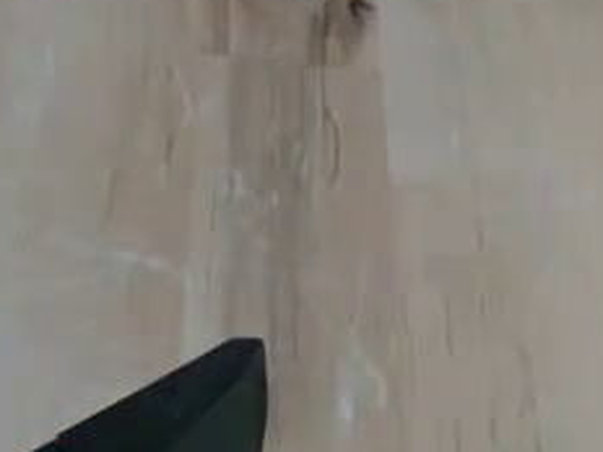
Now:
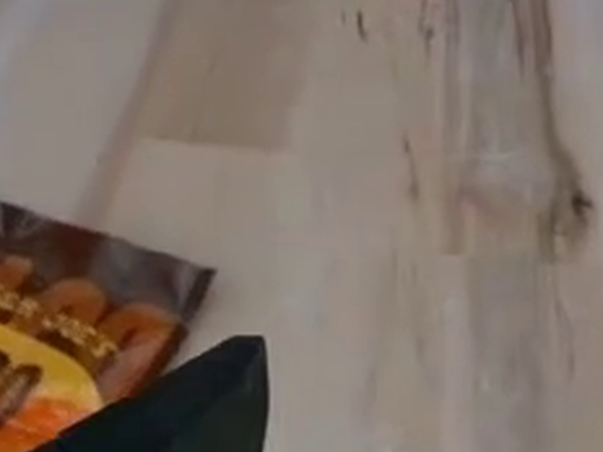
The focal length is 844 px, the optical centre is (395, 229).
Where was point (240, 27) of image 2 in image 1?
out of view
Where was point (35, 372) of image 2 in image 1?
out of view
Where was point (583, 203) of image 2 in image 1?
[362, 5]
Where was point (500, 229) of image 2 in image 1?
[268, 30]
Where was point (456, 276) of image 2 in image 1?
[215, 78]
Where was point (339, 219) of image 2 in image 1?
[84, 17]
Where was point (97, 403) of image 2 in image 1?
out of view
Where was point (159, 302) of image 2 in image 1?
out of view
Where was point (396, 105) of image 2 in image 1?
out of view
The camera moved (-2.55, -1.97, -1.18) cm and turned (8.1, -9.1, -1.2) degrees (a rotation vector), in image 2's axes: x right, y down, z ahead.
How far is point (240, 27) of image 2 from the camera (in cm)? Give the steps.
Same point in image 1: out of view, so can't triangulate
Depth ≈ 27.6 cm
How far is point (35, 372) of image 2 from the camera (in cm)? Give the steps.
Same point in image 1: out of view, so can't triangulate
Depth ≈ 18.3 cm
